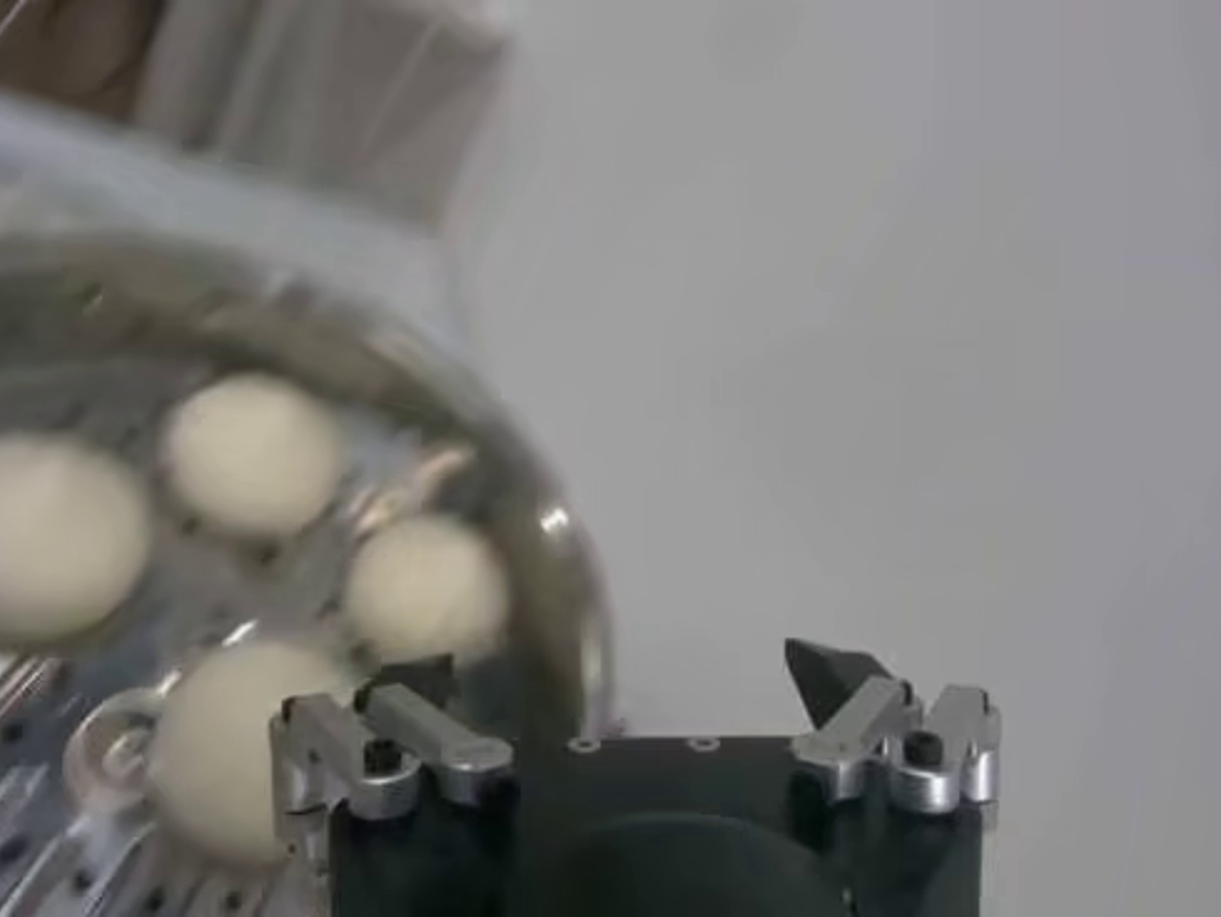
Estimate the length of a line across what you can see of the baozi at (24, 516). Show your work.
Actual size ≈ 7.3 cm
Endpoints: (24, 434), (24, 641)
Size in the image = 641 − 434 = 207 px
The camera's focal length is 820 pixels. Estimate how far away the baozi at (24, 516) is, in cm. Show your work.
Depth = focal length × actual size ÷ size in the image = 820 × 7.3 ÷ 207 = 28.9 cm
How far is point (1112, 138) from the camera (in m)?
0.418
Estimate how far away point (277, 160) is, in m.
1.270
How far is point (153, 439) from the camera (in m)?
0.363
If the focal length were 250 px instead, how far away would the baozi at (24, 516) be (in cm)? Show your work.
Depth = focal length × actual size ÷ size in the image = 250 × 7.3 ÷ 207 = 8.8 cm
